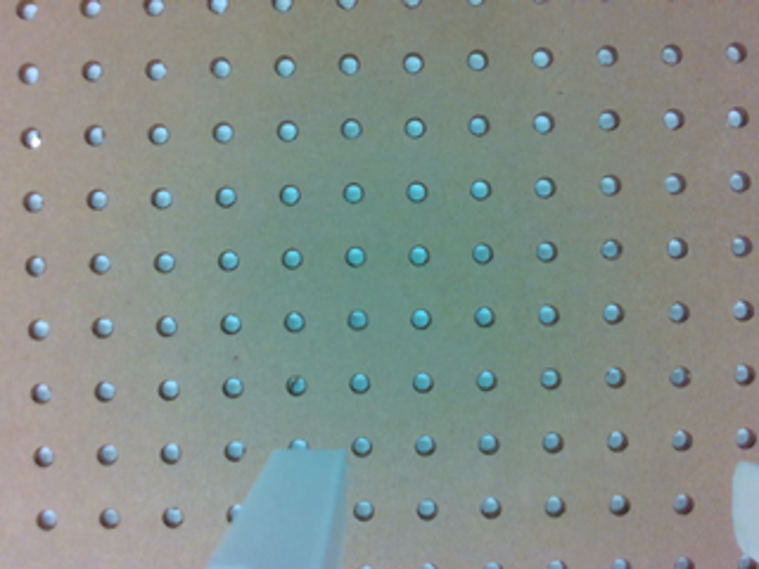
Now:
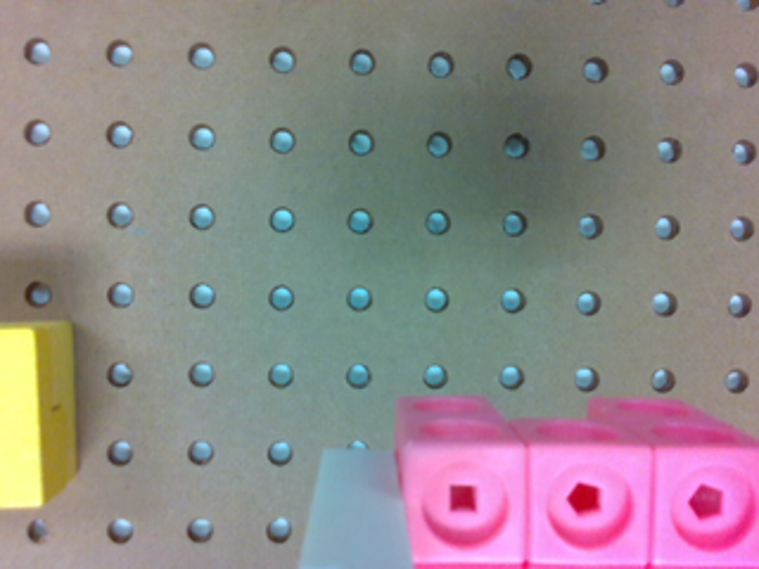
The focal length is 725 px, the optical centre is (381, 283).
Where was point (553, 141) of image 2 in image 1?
out of view
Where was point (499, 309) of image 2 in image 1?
out of view
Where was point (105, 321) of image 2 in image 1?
out of view
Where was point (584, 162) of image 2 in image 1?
out of view
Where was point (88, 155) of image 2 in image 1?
out of view
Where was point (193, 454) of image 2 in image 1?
out of view
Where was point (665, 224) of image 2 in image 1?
out of view
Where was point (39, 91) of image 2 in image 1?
[493, 540]
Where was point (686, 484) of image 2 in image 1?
out of view
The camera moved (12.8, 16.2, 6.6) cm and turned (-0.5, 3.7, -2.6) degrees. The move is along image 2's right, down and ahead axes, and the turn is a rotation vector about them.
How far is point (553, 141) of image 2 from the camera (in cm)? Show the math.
Same point in image 1: out of view, so can't triangulate
Depth by eye ~ 23.9 cm
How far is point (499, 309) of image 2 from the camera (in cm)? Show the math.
Same point in image 1: out of view, so can't triangulate
Depth by eye ~ 24.0 cm
